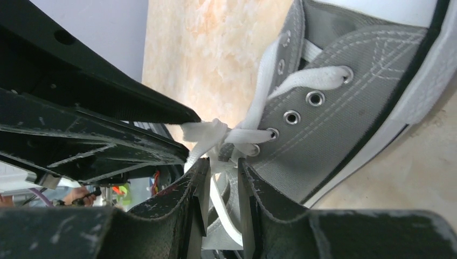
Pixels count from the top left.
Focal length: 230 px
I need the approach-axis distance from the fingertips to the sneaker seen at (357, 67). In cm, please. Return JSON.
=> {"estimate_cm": 0.8}
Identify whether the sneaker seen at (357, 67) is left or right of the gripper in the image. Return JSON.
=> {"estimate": "right"}
